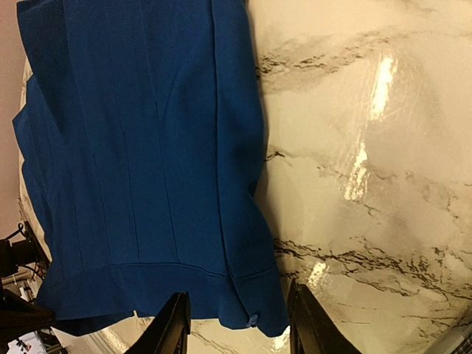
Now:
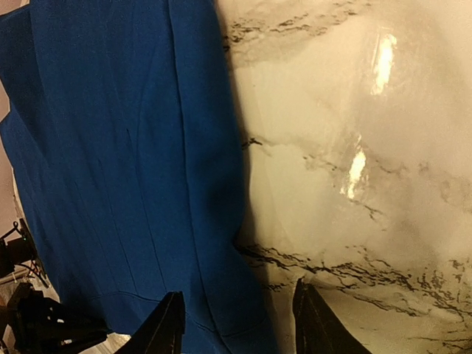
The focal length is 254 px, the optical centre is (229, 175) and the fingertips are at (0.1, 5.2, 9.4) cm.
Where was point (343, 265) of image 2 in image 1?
[347, 253]
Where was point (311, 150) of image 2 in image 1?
[323, 162]
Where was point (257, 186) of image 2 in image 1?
[279, 189]
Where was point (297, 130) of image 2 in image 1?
[313, 146]
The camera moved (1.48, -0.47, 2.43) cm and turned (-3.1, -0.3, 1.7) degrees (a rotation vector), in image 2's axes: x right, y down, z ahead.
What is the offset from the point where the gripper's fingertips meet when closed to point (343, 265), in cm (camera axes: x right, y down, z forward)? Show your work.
Same point in image 1: (347, 253)
Lens distortion: large, but it mostly cancels out here
Without the rotation = (347, 253) rotated by (3.1, 0.3, -1.7) degrees = (349, 235)
Parallax in y = 235 - 265 = -30 px
Pixels from centre = 235 - 175 = 60 px
Depth = (focal length * move down - pixels from centre * move ahead) / parallax = (254 * (-0.47) - 60 * 2.43) / (-30) = (-119.38 - 145.8) / (-30) = -265.18 / (-30) = 8.8 cm
Right of the camera ~ 4.4 cm
Down from the camera ~ 3.5 cm
Offset = (right, down, depth) - fingertips = (4.4, 3.5, 8.8) - (0.1, 5.2, 9.4) = (4.3, -1.7, -0.6) cm
Between the fingers? maybe
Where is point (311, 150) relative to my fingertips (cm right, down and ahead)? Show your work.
Same point in image 1: (323, 162)
Lens distortion: too large to triangulate
Depth ~ 8.7 cm
Right of the camera = (x - centre x) * depth / focal length = (311 - 229) * 8.7 / 254 = 2.8 cm
Down from the camera = (y - centre y) * depth / focal length = (150 - 175) * 8.7 / 254 = -0.9 cm
Offset = (right, down, depth) - fingertips = (2.8, -0.9, 8.7) - (0.1, 5.2, 9.4) = (2.7, -6.1, -0.7) cm
Between the fingers? no
